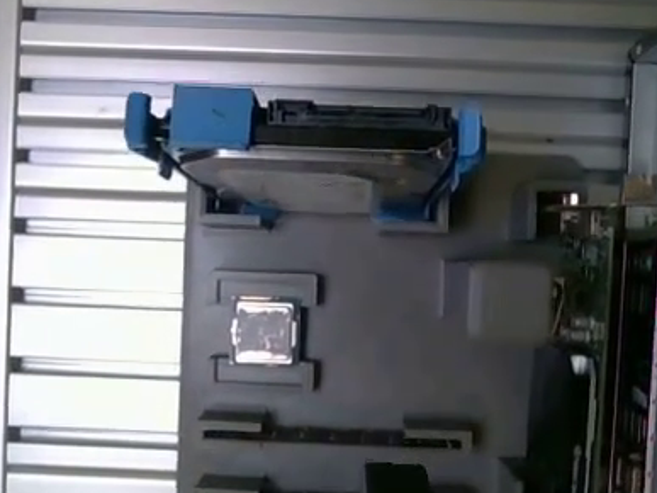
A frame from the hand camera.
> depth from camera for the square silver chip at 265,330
~35.8 centimeters
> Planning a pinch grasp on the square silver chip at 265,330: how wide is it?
~3.5 centimeters
